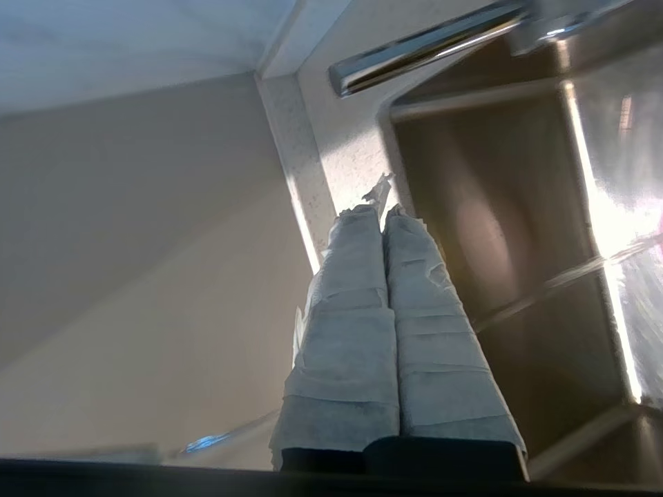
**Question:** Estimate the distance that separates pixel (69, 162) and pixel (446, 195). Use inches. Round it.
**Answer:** 16 in

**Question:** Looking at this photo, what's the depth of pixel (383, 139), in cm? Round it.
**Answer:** 41 cm

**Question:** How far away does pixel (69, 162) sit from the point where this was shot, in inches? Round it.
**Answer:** 19 in

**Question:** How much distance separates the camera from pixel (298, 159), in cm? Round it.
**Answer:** 57 cm

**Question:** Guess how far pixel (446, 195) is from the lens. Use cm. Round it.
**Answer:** 43 cm

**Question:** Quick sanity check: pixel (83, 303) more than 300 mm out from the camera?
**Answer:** Yep

